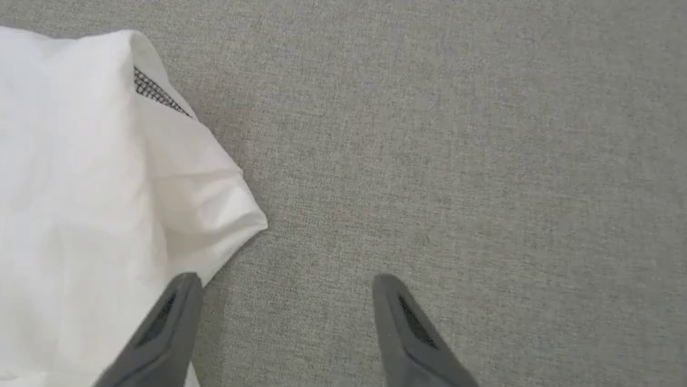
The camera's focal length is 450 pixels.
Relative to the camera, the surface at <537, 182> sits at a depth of 21.3 cm.
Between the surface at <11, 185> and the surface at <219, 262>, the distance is 8.7 cm.
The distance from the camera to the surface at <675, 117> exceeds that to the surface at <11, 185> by 8.1 cm.
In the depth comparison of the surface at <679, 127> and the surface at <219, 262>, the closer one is the surface at <219, 262>.
